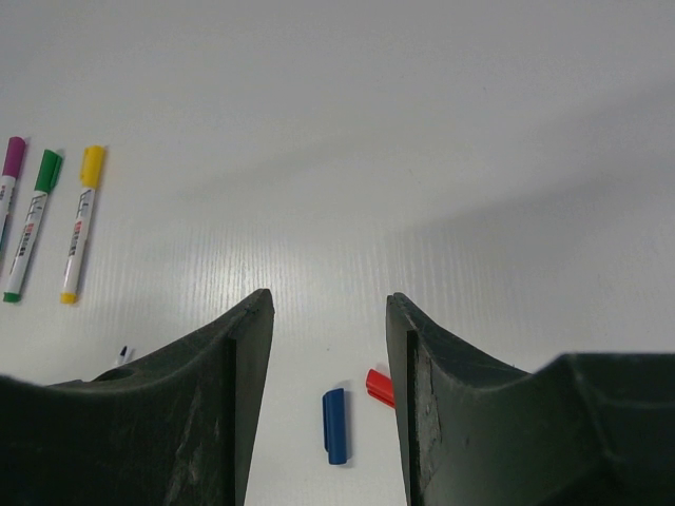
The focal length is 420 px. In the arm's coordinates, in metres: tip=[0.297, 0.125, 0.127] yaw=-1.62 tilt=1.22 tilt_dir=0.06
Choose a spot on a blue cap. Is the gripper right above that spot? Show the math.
Blue cap: at (333, 400)
Spot straight below the gripper: (394, 335)
Offset right in the image: about -0.036 m
Offset up in the image: about -0.038 m
Image right, in the arm's axes = (cos(yaw), sin(yaw)) = (cos(-1.62), sin(-1.62)) = (-0.049, -0.999)
Image up, in the arm's axes = (-sin(yaw), cos(yaw)) = (0.999, -0.049)
Move = offset right * image right + offset up * image up = -0.036 * (-0.049, -0.999) + (-0.038) * (0.999, -0.049) = (-0.036, 0.038) m
Goal = tip + move = (0.297, 0.125) + (-0.036, 0.038) = (0.261, 0.163) m
Distance to move = sqrt((-0.036)^2 + 0.038^2) = 0.052 m
Lined up (within 0.02 m)? 0.052 >= 0.02, so no
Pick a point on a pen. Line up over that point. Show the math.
Pen: at (50, 168)
Spot straight below the gripper: (394, 335)
Offset right in the image: about -0.306 m
Offset up in the image: about 0.157 m
Image right, in the arm's axes = (cos(yaw), sin(yaw)) = (cos(-1.62), sin(-1.62)) = (-0.049, -0.999)
Image up, in the arm's axes = (-sin(yaw), cos(yaw)) = (0.999, -0.049)
Move = offset right * image right + offset up * image up = -0.306 * (-0.049, -0.999) + 0.157 * (0.999, -0.049) = (0.172, 0.298) m
Goal = tip + move = (0.297, 0.125) + (0.172, 0.298) = (0.469, 0.423) m
Distance to move = sqrt(0.172^2 + 0.298^2) = 0.344 m
Lined up before moving (within 0.02 m)? 0.344 >= 0.02, so no
